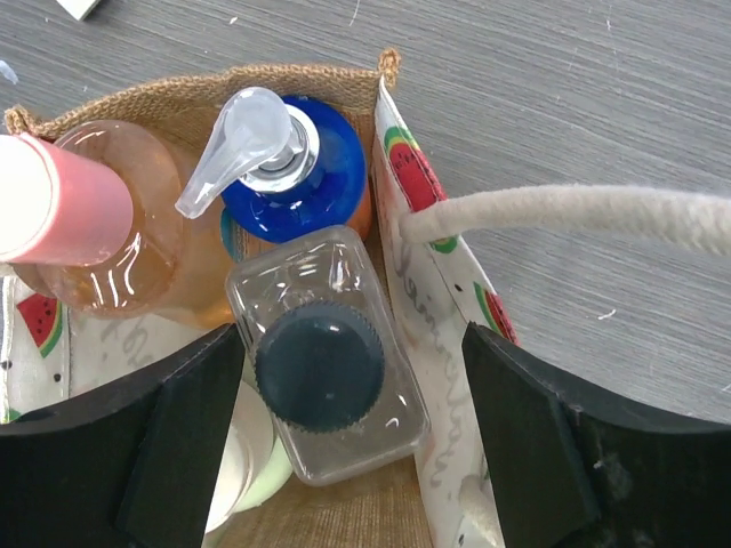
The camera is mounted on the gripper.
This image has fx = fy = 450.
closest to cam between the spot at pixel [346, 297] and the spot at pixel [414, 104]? The spot at pixel [346, 297]
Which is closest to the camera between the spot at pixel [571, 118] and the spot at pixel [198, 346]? The spot at pixel [198, 346]
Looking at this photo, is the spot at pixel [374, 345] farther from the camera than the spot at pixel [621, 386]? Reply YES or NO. NO
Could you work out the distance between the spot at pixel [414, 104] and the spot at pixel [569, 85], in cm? 10.2 centimeters
